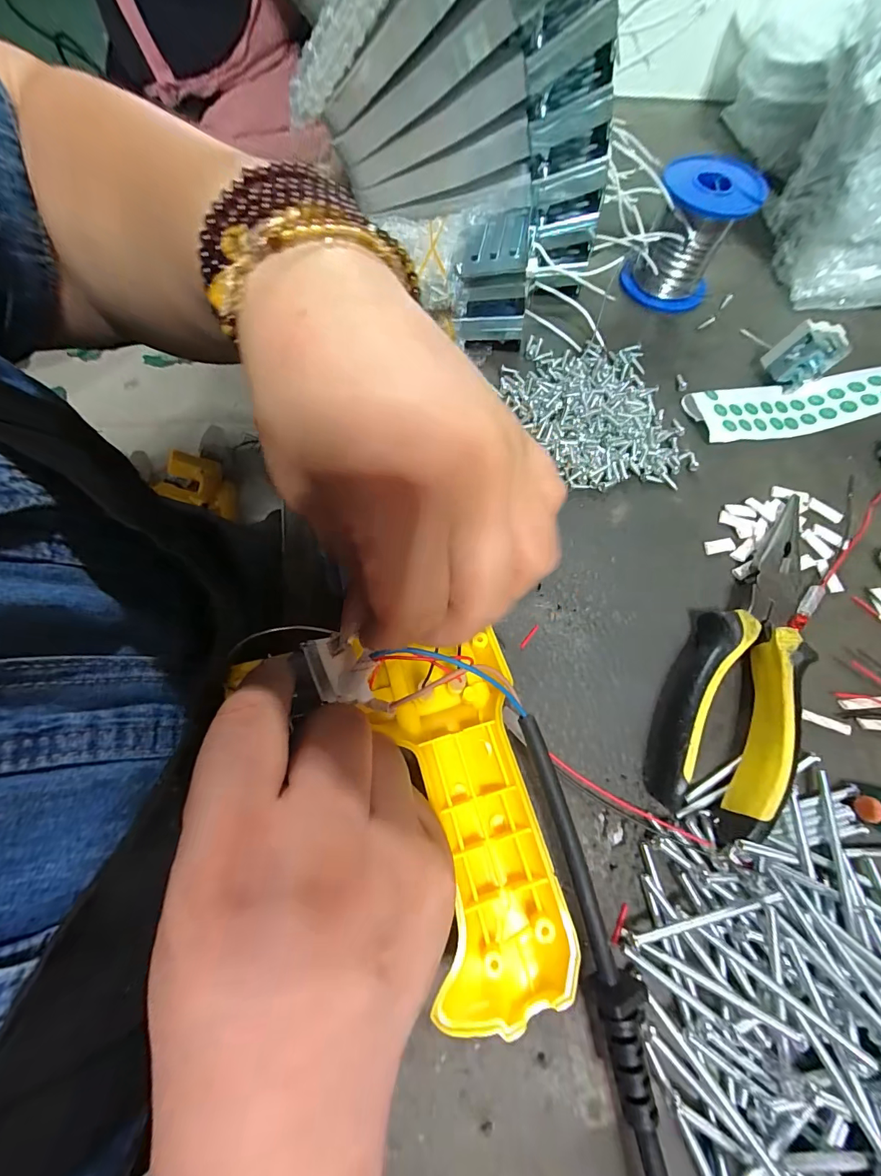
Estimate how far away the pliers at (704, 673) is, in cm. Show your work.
Edges: (792, 497), (734, 844)
Actual size parallel to the image plane ≈ 17.5 cm
Size in the image = sqrt((792 - 734)^2 + (844 - 497)^2) = 352 px
Focal length ≈ 410 px
Distance from the camera = focal length * actual size / size in the image = 410 * 17.5 / 352 = 20.4 cm
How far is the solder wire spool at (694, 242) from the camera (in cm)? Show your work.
Edges: (734, 158), (639, 305)
Actual size parallel to the image plane ≈ 12.4 cm
Size in the image = sqrt((734 - 639)^2 + (305 - 158)^2) = 175 px
Distance from the camera = focal length * actual size / size in the image = 410 * 12.4 / 175 = 29.1 cm
